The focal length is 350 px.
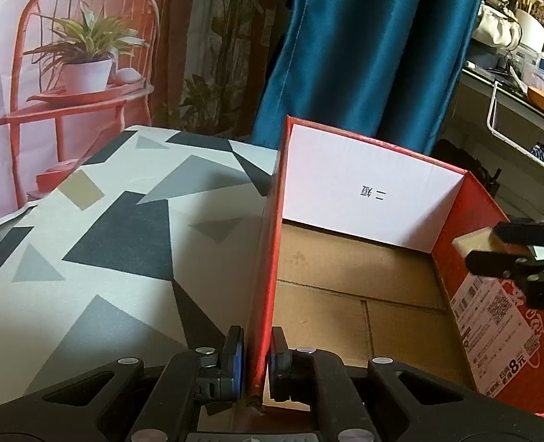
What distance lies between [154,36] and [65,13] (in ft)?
0.947

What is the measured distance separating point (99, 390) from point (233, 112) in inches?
51.19

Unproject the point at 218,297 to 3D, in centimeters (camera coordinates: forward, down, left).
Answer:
(30.5, 6.8, 4.8)

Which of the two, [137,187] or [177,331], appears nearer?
[177,331]

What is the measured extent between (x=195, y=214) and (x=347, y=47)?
1.179 ft

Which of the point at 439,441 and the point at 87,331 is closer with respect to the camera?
the point at 439,441

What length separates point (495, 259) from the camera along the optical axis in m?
0.218

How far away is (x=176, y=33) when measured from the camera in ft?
3.010

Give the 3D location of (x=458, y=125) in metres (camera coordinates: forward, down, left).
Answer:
(1.202, -0.387, -0.730)

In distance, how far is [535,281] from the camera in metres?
0.171

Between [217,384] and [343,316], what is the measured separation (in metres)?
0.239

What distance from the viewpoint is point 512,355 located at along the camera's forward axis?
0.728ft

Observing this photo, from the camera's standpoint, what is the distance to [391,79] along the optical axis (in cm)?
53.9

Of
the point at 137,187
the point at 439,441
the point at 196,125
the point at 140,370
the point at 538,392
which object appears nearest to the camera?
the point at 439,441

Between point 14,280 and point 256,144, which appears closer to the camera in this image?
point 14,280

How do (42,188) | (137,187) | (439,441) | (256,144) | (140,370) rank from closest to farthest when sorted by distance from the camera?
1. (439,441)
2. (140,370)
3. (137,187)
4. (256,144)
5. (42,188)

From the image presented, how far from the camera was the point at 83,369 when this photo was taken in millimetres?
214

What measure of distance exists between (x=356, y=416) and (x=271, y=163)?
0.512 meters

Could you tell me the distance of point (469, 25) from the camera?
501 millimetres

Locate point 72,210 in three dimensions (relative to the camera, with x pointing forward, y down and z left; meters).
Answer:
(0.355, -0.015, 0.228)

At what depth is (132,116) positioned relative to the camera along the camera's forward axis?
953 millimetres

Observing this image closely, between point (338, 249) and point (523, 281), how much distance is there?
0.754ft

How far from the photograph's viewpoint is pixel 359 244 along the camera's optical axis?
0.411 metres
